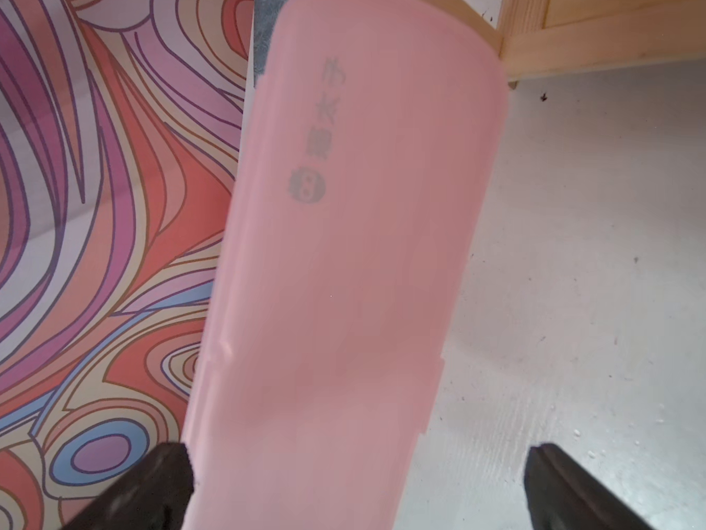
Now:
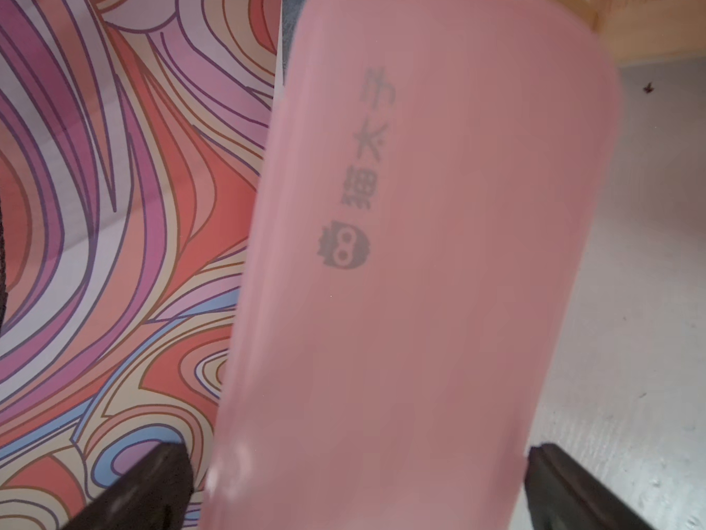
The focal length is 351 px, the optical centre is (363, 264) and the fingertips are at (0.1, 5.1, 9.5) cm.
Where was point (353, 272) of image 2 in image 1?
[314, 205]
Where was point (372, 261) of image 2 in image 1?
[328, 197]
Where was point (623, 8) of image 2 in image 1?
[519, 34]
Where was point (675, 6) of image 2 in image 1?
[553, 35]
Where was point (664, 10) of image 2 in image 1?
[546, 37]
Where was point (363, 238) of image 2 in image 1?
[321, 180]
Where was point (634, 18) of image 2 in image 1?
[527, 42]
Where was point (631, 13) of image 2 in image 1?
[525, 39]
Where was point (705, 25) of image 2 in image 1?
[571, 50]
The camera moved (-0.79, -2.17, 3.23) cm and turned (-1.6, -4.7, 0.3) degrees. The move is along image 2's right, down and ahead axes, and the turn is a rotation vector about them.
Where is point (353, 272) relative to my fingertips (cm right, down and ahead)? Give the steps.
Match in image 1: (314, 205)
Lens distortion: small, but non-square pixels can throw off triangulation
Estimated depth: about 7.7 cm
Right of the camera = (x - centre x) * depth / focal length = (353 - 363) * 7.7 / 351 = -0.2 cm
Down from the camera = (y - centre y) * depth / focal length = (272 - 264) * 7.7 / 351 = 0.2 cm
From the fingertips = (right, down, depth) - fingertips = (-0.2, 0.2, 7.7) - (0.1, 5.1, 9.5) = (-0.3, -4.9, -1.8) cm
If I closed now, would that point be between the fingertips? no
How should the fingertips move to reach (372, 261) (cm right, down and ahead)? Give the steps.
Match in image 1: (328, 197)
Lens distortion: small
With the camera's turn undone = (328, 197) rotated by (1.6, 4.7, -0.3) degrees = (356, 187)
Parallax in y = 187 - 261 = -74 px
Pixels from centre = 187 - 264 = -77 px
Depth = (focal length * move down - pixels from centre * move ahead) / parallax = (351 * (-2.17) - (-77) * 3.23) / (-74) = (-761.67 - (-248.71)) / (-74) = -512.96 / (-74) = 6.9 cm
Right of the camera = (x - centre x) * depth / focal length = (372 - 363) * 6.9 / 351 = 0.2 cm
Down from the camera = (y - centre y) * depth / focal length = (261 - 264) * 6.9 / 351 = -0.1 cm
From the fingertips = (right, down, depth) - fingertips = (0.2, -0.1, 6.9) - (0.1, 5.1, 9.5) = (0.1, -5.2, -2.6) cm
If I closed now, would that point be between the fingertips? no
